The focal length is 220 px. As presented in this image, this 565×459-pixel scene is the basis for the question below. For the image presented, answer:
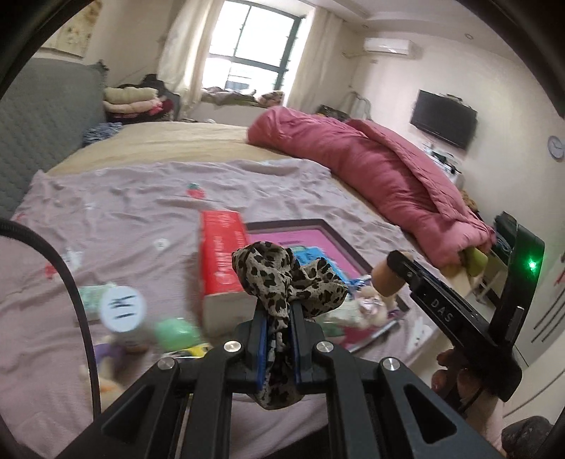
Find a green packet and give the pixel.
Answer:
(90, 293)

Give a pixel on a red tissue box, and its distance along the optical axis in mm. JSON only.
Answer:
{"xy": [221, 261], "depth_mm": 258}

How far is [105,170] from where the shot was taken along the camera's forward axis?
0.499 m

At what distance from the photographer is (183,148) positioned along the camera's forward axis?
0.852 meters

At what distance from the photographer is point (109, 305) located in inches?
6.01

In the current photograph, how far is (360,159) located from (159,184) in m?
0.769

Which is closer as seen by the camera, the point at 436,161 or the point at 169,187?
the point at 169,187

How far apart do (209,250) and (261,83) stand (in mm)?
3878

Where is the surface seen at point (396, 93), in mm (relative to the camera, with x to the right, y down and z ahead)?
(1553, -2043, 2030)

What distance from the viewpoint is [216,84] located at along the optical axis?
261.5 cm

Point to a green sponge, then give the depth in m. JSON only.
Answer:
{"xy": [176, 332], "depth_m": 0.217}

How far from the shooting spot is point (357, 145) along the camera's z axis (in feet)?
2.805

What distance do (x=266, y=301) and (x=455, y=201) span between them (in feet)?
2.445

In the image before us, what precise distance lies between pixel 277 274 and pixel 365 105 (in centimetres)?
346.4

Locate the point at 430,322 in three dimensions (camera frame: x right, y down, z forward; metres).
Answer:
(0.335, 0.168, 0.374)

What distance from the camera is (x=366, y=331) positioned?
1.031 ft

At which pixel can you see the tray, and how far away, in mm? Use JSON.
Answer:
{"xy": [333, 234], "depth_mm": 501}

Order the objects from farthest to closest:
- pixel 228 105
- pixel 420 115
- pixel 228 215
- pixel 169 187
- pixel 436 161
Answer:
pixel 228 105 > pixel 420 115 > pixel 436 161 > pixel 169 187 > pixel 228 215

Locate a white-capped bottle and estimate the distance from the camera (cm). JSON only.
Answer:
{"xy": [122, 309], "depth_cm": 15.8}

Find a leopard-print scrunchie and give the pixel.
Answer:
[282, 273]

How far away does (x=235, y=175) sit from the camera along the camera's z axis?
0.678m

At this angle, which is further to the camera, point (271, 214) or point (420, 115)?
point (420, 115)

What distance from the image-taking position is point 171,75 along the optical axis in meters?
1.696
